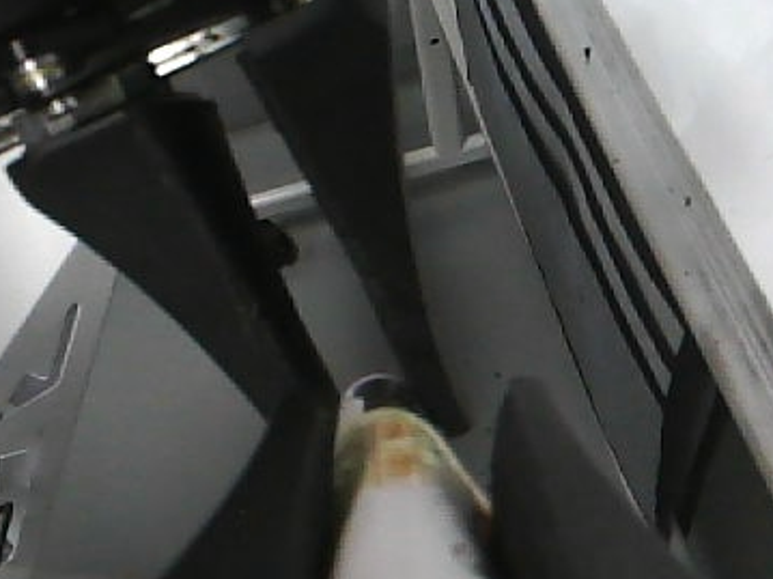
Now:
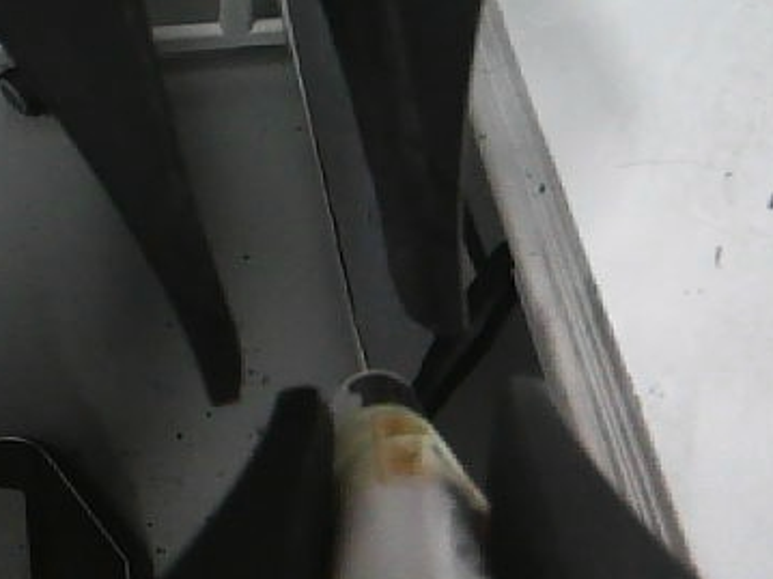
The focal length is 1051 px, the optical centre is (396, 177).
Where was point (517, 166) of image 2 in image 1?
[657, 184]
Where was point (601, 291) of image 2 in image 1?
[769, 299]
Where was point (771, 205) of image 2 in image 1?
out of view
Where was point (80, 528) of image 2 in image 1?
out of view
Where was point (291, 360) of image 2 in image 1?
hidden
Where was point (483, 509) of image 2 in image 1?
on the gripper
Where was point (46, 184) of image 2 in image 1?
hidden
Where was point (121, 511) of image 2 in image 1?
out of view
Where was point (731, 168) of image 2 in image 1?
out of view
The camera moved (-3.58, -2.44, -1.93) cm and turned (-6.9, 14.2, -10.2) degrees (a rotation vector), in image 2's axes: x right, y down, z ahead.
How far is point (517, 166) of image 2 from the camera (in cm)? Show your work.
In image 1: (657, 184)
Lens distortion: small
Corrected for the turn = (657, 184) rotated by (6.9, -14.2, 10.2) degrees = (399, 81)
Shift in x = 399 − 517 = -118 px
Pixels from centre = 399 − 396 = 3 px
Depth = (focal length × move right − pixels from centre × move ahead) ÷ shift = (1051 × (-3.58) − 3 × (-1.93)) ÷ (-118) = (-3762.58 − (-5.79)) ÷ (-118) = -3756.79 ÷ (-118) = 31.8 cm
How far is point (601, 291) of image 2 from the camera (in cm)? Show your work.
In image 1: (769, 299)
Lens distortion: small
Corrected for the turn = (769, 299) rotated by (6.9, -14.2, 10.2) degrees = (479, 207)
Shift in x = 479 − 601 = -122 px
Pixels from centre = 479 − 396 = 83 px
Depth = (focal length × move right − pixels from centre × move ahead) ÷ shift = (1051 × (-3.58) − 83 × (-1.93)) ÷ (-122) = (-3762.58 − (-160.19)) ÷ (-122) = -3602.39 ÷ (-122) = 29.5 cm
